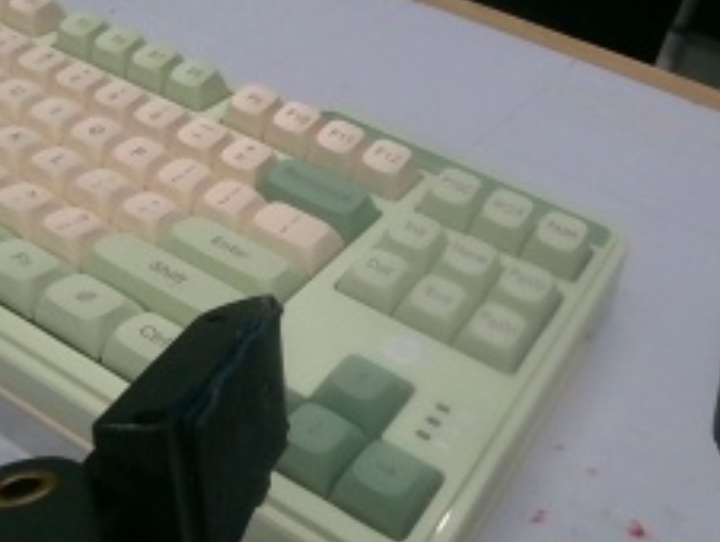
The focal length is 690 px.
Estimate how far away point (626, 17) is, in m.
1.614
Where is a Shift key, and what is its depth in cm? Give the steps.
Position in the image: (141, 269)
Edge pixels: (149, 308), (175, 256)
Size in the image = √((175 - 149)² + (308 - 256)²) = 58 px
Actual size ≈ 1.6 cm
Depth = focal length · actual size / size in the image = 690 · 1.6 / 58 = 19.0 cm
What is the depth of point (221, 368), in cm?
8.0
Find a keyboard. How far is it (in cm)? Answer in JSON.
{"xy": [49, 189], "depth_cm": 21.0}
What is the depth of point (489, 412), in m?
0.176
